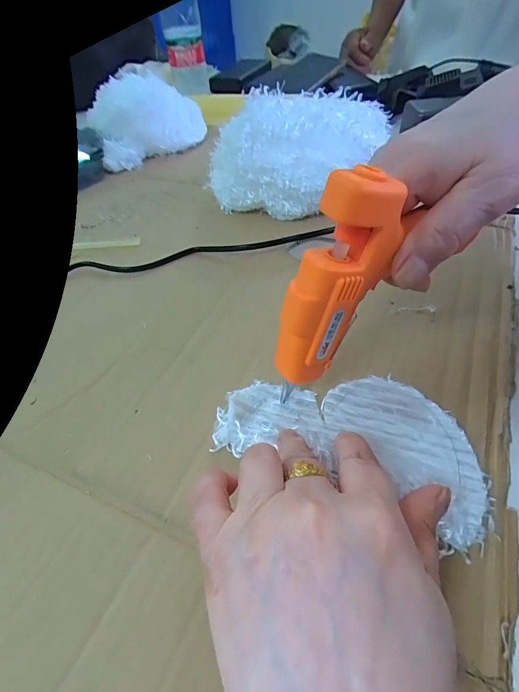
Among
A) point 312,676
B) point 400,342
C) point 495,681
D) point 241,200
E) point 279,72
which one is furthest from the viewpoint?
point 279,72

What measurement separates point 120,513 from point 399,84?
68.9 centimetres

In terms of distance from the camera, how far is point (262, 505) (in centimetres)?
13.7

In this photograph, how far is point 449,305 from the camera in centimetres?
28.2

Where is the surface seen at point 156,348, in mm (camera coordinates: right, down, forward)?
(-77, 2, 279)

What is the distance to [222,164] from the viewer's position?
38.7 centimetres

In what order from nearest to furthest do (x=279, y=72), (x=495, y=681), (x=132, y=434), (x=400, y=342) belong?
(x=495, y=681)
(x=132, y=434)
(x=400, y=342)
(x=279, y=72)

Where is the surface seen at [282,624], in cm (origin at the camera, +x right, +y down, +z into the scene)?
(0.7, 8.3, 11.2)

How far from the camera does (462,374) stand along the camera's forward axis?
24.1 cm

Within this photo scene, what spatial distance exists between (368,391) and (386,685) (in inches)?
5.95

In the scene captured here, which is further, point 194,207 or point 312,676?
point 194,207

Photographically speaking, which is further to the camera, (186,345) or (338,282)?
(186,345)

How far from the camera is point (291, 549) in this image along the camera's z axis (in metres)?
0.122

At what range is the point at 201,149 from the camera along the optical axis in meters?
0.561

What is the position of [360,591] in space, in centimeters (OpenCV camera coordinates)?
(3.0, 7.4, 11.3)

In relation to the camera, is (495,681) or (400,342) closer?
(495,681)

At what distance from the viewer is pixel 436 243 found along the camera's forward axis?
17.3cm

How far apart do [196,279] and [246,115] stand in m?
0.157

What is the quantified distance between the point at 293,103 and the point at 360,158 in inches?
3.15

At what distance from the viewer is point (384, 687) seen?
0.101 metres

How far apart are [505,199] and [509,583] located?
170mm

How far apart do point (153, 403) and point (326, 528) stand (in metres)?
0.154

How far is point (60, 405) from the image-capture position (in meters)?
0.251
